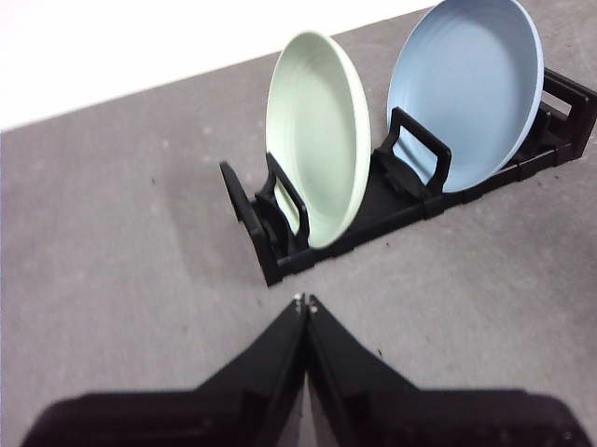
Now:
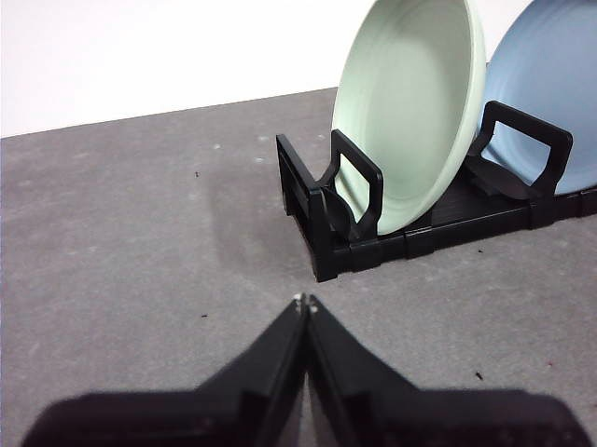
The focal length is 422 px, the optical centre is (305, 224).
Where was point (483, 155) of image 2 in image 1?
[394, 149]
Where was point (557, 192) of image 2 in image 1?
[444, 191]
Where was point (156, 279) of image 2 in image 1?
[140, 298]
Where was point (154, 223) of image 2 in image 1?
[126, 241]
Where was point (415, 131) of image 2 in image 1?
[330, 161]
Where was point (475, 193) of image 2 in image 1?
[387, 187]
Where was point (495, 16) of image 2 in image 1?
out of view
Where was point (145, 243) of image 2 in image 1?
[123, 263]
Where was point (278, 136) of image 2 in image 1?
[220, 164]
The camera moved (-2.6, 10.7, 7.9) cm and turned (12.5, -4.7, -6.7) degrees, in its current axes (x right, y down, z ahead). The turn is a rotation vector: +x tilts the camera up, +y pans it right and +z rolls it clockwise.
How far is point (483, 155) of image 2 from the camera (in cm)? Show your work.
In image 1: (394, 149)
Lens distortion: small
With the camera's turn undone = (394, 149) rotated by (-12.5, 4.7, 6.7) degrees = (432, 254)
Shift in y = 254 − 155 = 99 px
Pixels from centre = 254 − 224 = 30 px
Depth = (focal length × move down − pixels from centre × move ahead) / shift = (422 × 10.7 − 30 × 7.9) / 99 = (4515.4 − 237) / 99 = 4278.4 / 99 = 43.2 cm
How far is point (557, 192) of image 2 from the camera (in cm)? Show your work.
In image 1: (444, 191)
Lens distortion: small
With the camera's turn undone = (444, 191) rotated by (-12.5, 4.7, 6.7) degrees = (483, 303)
Shift in y = 303 − 192 = 111 px
Pixels from centre = 303 − 224 = 79 px
Depth = (focal length × move down − pixels from centre × move ahead) / shift = (422 × 10.7 − 79 × 7.9) / 111 = (4515.4 − 624.1) / 111 = 3891.3 / 111 = 35.1 cm
